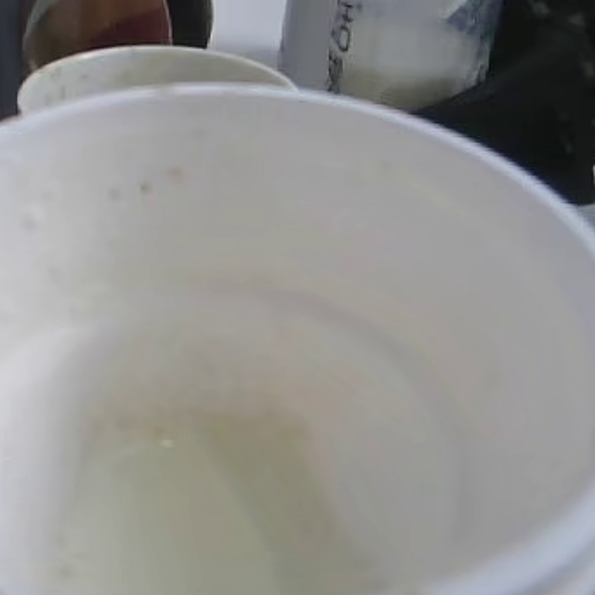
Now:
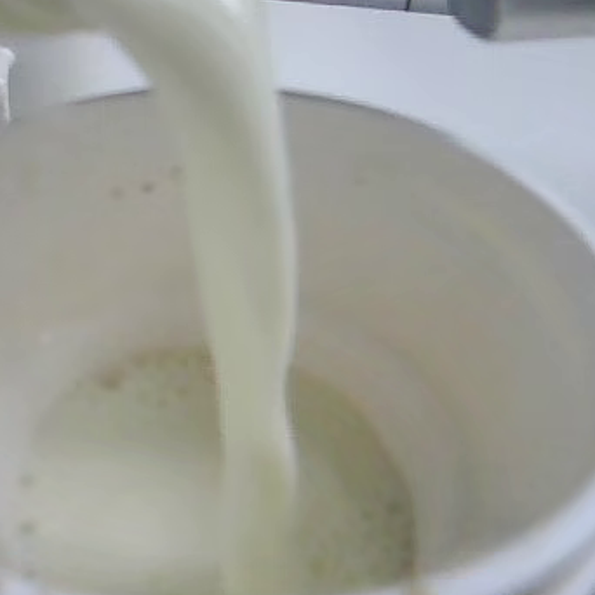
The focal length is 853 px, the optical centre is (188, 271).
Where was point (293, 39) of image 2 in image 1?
out of view
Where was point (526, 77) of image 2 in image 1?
out of view
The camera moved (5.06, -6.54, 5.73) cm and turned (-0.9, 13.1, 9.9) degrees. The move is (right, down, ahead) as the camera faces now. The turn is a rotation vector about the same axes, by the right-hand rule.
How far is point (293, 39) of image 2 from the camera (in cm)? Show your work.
Same point in image 1: out of view, so can't triangulate
Estimated depth ≈ 60.8 cm
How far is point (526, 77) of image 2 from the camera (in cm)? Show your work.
Same point in image 1: out of view, so can't triangulate
Estimated depth ≈ 55.7 cm
